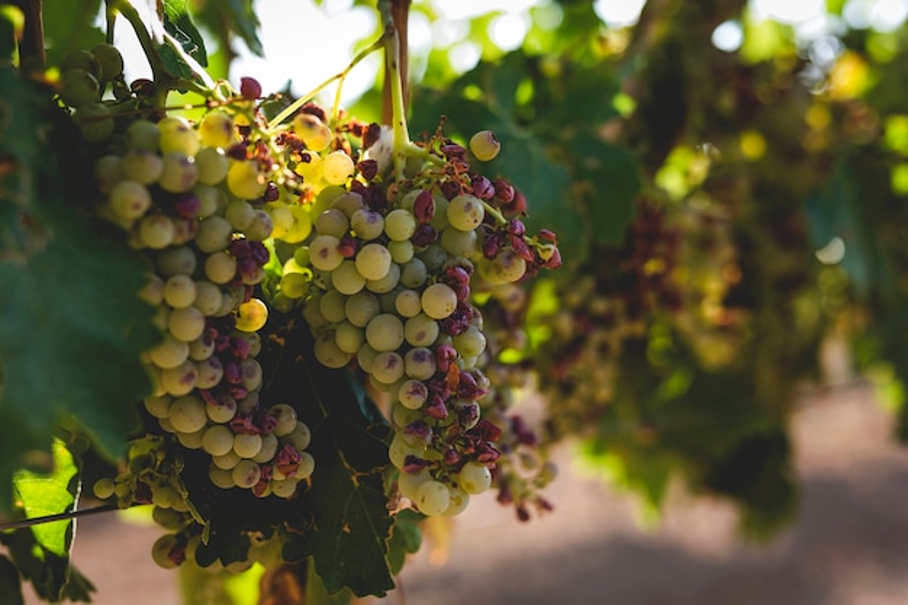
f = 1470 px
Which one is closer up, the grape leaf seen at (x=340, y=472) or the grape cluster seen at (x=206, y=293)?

the grape cluster

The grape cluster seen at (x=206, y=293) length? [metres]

0.143 metres

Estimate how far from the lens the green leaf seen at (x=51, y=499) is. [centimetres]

67.1 centimetres

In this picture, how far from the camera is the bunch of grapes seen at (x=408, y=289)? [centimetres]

58.5 centimetres

